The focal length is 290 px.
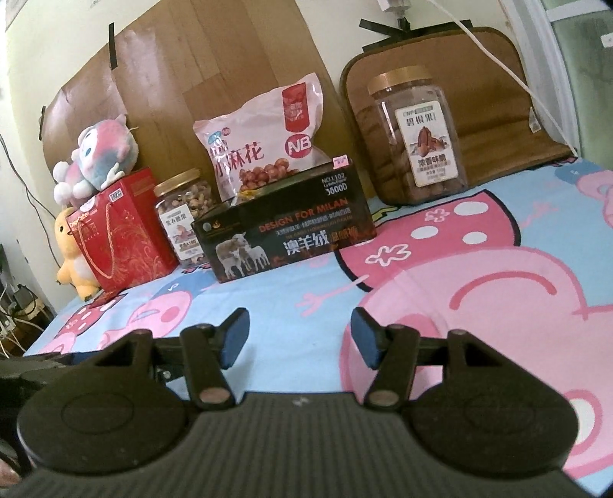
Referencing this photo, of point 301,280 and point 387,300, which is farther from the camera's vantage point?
point 301,280

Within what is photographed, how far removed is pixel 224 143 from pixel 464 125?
41.0 centimetres

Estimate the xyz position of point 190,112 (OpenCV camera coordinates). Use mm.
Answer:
(-207, -253, 472)

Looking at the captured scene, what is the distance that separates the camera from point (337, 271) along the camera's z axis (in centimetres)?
26.4

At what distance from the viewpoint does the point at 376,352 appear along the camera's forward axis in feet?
0.288

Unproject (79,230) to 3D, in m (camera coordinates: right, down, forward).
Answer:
(-0.433, -0.031, 0.440)

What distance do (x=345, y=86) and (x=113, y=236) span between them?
0.492 meters

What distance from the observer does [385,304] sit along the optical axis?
19.3cm

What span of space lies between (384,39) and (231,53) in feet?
0.881

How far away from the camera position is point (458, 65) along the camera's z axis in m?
0.359

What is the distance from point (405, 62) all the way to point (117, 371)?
0.515m

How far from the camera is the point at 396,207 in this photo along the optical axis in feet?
1.178

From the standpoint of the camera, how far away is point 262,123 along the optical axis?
1.395ft

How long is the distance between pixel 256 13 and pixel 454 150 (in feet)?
1.336

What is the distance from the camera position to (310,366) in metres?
0.168

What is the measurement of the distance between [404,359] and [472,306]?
11.6 cm

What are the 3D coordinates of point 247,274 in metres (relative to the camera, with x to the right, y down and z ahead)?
(-0.062, 0.033, 0.333)

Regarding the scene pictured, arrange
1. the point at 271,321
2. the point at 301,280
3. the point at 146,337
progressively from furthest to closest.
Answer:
the point at 301,280
the point at 271,321
the point at 146,337

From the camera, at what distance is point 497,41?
0.320 meters

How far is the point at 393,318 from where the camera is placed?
0.177 meters

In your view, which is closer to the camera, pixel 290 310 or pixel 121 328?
pixel 290 310

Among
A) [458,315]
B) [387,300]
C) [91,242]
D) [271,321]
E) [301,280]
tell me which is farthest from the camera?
[91,242]

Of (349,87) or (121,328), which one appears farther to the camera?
(349,87)
